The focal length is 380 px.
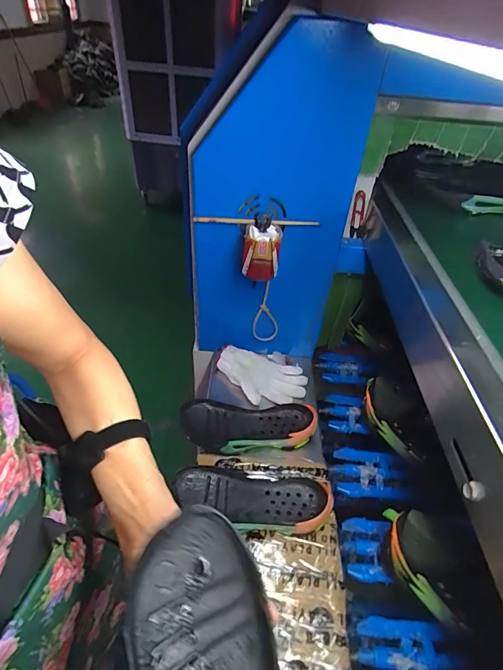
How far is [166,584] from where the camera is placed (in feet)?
0.882

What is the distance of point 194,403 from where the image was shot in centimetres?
73.0

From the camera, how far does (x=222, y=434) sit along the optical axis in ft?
2.324

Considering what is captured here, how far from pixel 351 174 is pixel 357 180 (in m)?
0.029

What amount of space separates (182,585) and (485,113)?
0.725 metres

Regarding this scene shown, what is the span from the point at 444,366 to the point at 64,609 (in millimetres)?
565

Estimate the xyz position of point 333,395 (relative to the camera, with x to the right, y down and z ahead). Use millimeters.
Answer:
(185, 137, 851)

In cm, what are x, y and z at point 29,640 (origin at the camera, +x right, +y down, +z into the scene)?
(-18.2, 25.1, 31.0)

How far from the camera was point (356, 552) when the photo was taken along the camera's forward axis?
0.623m

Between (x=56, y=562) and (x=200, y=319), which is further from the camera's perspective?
(x=200, y=319)

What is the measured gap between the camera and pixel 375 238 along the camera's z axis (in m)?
0.713

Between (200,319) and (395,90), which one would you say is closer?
(395,90)

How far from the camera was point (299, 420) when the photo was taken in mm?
744

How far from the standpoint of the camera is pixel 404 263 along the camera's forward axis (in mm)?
537

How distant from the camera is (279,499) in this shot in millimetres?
623

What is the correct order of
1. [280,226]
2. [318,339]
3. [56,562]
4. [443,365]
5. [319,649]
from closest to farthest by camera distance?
[56,562]
[319,649]
[443,365]
[280,226]
[318,339]

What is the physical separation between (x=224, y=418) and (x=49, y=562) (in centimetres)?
43.3

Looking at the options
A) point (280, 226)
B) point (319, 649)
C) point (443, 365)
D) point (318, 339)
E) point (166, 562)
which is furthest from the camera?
point (318, 339)

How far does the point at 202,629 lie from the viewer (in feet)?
0.876

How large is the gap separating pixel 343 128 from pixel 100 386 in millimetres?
570

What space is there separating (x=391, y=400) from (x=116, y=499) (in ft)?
1.735

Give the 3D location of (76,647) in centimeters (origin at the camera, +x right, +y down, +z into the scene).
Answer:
(-19.6, 35.1, 42.3)
